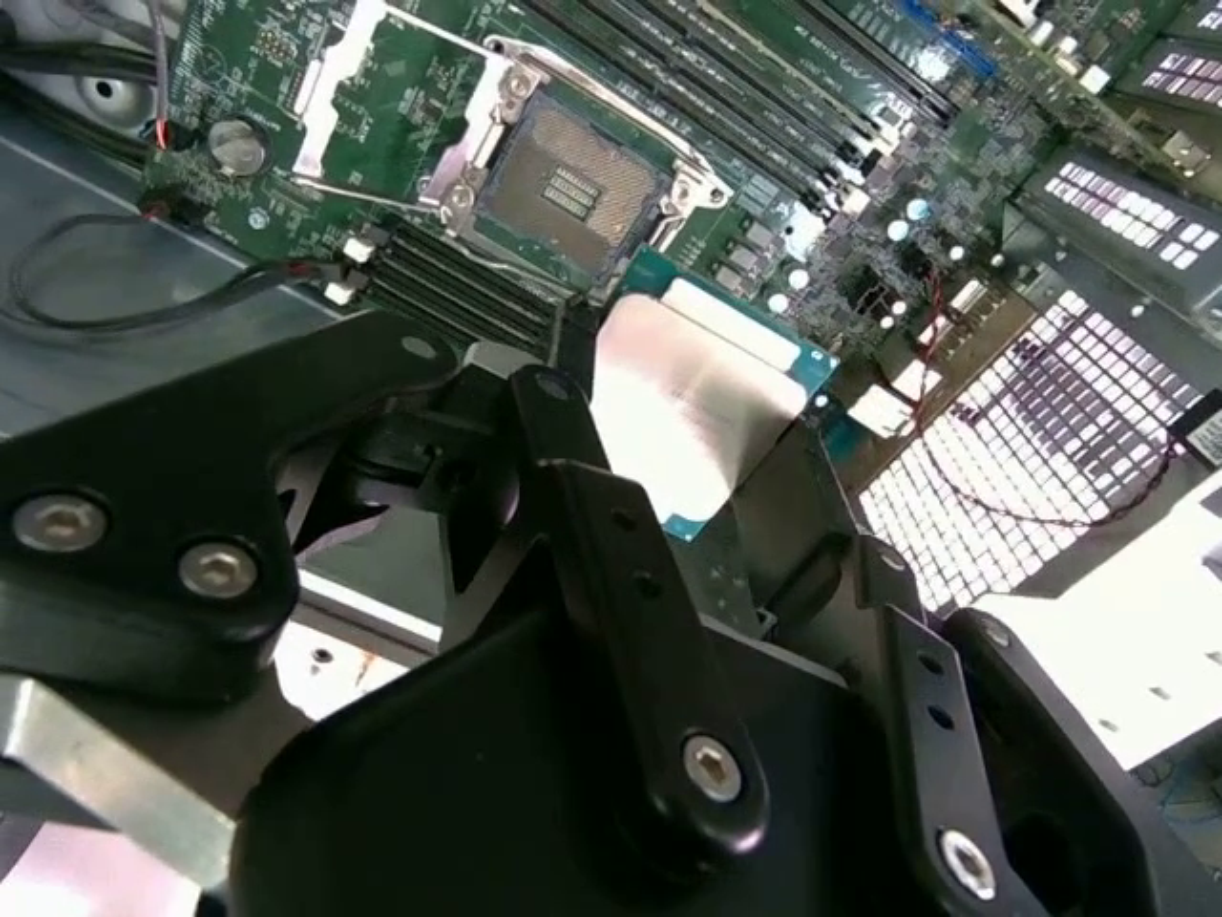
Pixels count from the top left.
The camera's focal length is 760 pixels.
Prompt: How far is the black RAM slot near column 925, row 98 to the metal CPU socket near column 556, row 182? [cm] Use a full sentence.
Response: The Euclidean distance from the black RAM slot near column 925, row 98 to the metal CPU socket near column 556, row 182 measures 13.6 centimetres.

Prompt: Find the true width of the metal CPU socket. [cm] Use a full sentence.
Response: Measured across, the metal CPU socket comes to 6.2 centimetres.

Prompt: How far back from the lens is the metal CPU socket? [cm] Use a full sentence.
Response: The camera sees the metal CPU socket at a depth of 28.5 centimetres.

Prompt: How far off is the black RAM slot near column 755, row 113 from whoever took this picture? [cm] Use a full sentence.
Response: Measured from the camera, the black RAM slot near column 755, row 113 is 27.0 centimetres away.

